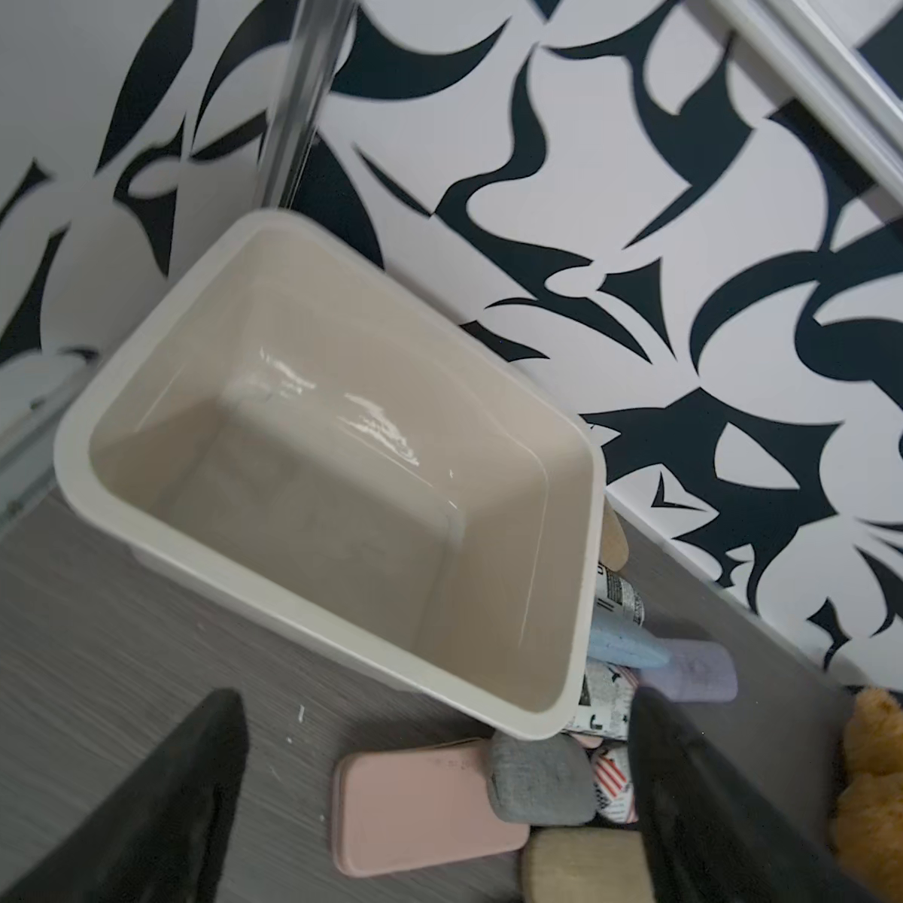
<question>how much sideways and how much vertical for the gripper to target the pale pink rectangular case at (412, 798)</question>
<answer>Left by 0.008 metres / down by 0.303 metres</answer>
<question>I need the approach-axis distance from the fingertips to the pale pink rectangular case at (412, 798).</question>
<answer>0.156 metres</answer>
